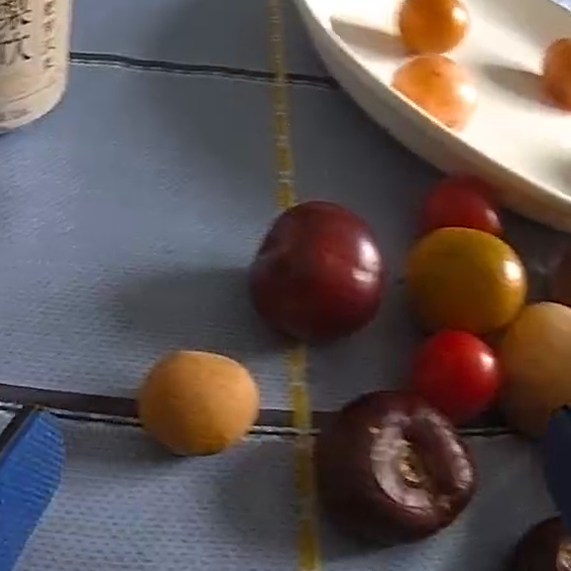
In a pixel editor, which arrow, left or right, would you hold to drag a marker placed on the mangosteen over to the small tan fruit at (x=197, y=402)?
left

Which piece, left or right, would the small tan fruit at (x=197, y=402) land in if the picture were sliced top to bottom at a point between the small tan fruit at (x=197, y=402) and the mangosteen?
left

